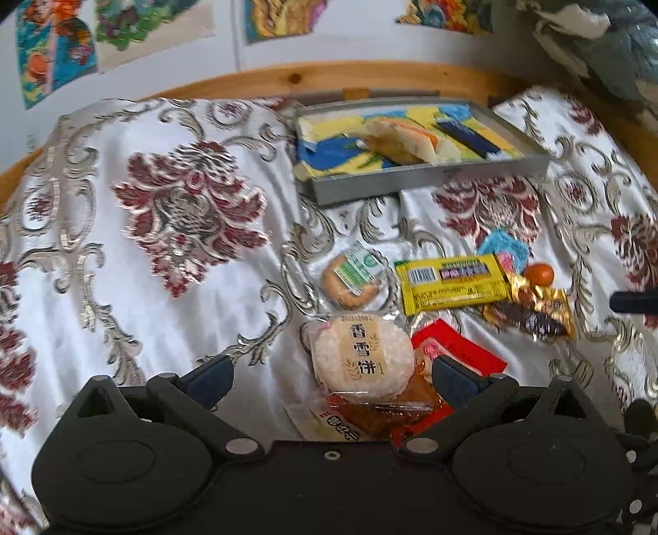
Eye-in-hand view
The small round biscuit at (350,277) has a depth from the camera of 0.26 m.
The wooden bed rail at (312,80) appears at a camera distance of 0.44 m.
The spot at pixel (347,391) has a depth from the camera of 0.19 m.
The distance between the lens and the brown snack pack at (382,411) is 0.20 m.
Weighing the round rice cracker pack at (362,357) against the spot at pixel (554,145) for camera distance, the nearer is the round rice cracker pack at (362,357).
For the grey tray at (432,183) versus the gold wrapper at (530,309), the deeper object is the grey tray.
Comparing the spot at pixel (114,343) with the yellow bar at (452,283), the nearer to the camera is the spot at pixel (114,343).
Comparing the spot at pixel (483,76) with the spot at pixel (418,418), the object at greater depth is the spot at pixel (483,76).
